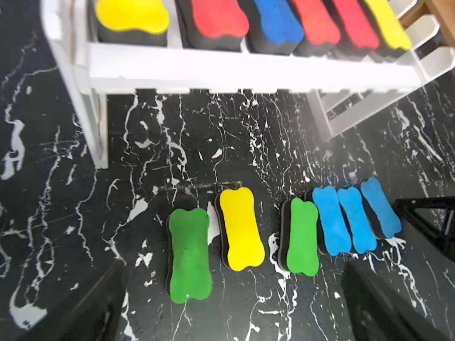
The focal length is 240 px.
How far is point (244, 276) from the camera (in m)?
0.242
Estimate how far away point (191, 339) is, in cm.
20.8
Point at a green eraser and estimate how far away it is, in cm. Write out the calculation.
Position in the image: (189, 279)
Opposite edges: (169, 256), (208, 255)
Apparent size = √((208 − 169)² + (256 − 255)²) = 39 px
True size ≈ 3.4 cm
Depth = focal length × true size / apparent size = 240 × 3.4 / 39 = 20.9 cm
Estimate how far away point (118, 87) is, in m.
0.129
